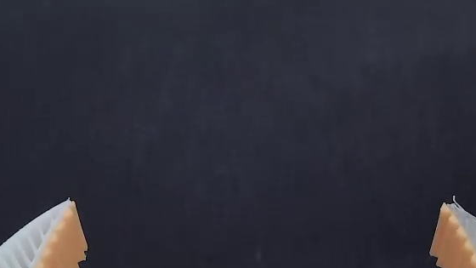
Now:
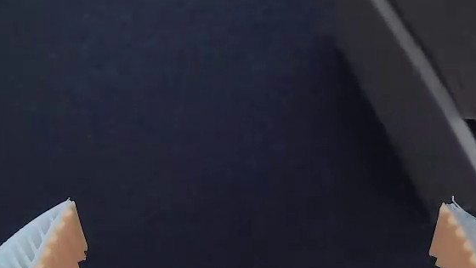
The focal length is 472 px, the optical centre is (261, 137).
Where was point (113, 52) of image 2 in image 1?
out of view
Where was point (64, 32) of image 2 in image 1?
[200, 255]
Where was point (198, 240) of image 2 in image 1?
out of view
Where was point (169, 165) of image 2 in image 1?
out of view
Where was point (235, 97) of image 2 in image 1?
out of view
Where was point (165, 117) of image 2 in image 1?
out of view
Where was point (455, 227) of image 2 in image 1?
on the gripper
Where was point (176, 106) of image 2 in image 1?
out of view
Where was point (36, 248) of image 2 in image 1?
on the gripper
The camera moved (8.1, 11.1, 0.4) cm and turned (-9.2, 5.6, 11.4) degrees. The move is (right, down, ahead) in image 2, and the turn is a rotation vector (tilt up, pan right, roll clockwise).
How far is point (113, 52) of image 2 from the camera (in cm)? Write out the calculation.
In image 1: out of view, so can't triangulate
Estimated depth ≈ 28.4 cm
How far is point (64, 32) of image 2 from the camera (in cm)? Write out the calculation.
In image 1: (200, 255)
Lens distortion: too large to triangulate
Estimated depth ≈ 29.4 cm
